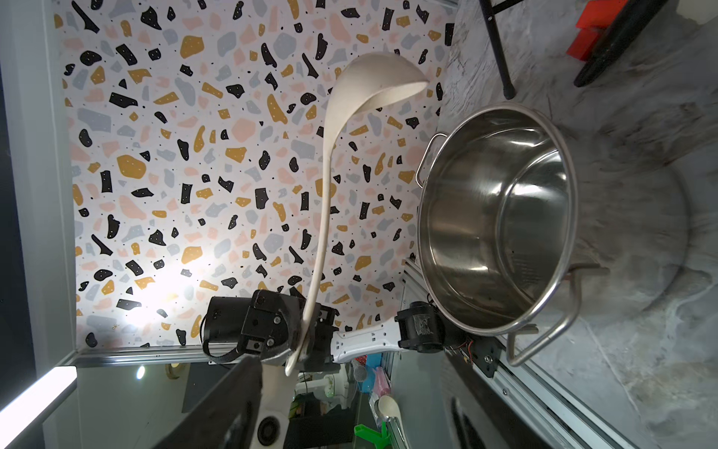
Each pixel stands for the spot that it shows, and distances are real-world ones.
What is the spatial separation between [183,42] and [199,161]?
264mm

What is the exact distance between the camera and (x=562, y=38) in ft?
1.28

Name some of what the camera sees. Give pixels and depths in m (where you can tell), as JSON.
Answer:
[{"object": "pot", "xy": [486, 217], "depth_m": 0.473}, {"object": "spoon", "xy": [347, 95]}]

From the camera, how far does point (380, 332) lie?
1.740 ft

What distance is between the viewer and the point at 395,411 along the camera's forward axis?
82.0cm

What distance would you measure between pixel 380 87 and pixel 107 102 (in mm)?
777

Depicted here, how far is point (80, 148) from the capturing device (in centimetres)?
61.7

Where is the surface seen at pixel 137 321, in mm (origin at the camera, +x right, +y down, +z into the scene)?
(-613, 261, 710)

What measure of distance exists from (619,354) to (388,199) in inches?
22.83

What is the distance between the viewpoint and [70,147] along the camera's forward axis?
61.2cm

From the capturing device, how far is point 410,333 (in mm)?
494

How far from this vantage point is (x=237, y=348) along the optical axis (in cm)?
26.8

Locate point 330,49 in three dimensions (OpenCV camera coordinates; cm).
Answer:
(-6.4, -43.5, 67.9)

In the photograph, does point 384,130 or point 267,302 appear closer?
point 267,302

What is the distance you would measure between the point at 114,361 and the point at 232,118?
2.273 ft

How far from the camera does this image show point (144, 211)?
2.205 feet

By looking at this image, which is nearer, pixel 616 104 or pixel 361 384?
pixel 616 104
